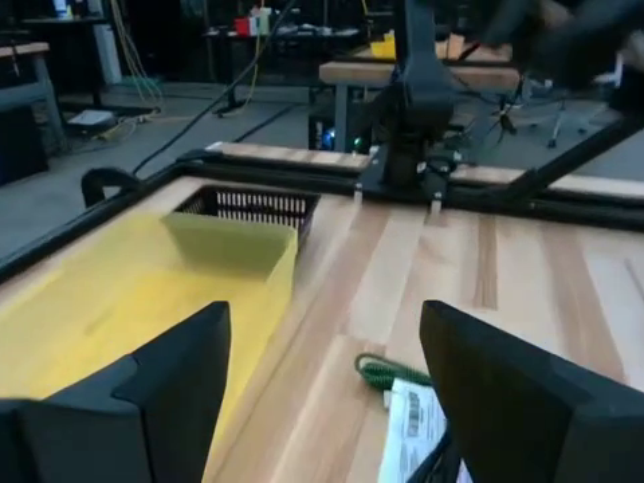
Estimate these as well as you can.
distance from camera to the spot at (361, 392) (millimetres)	331
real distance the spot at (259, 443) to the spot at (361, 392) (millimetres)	86
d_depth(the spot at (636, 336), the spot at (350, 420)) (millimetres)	89
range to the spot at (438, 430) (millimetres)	262
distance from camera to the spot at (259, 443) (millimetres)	289
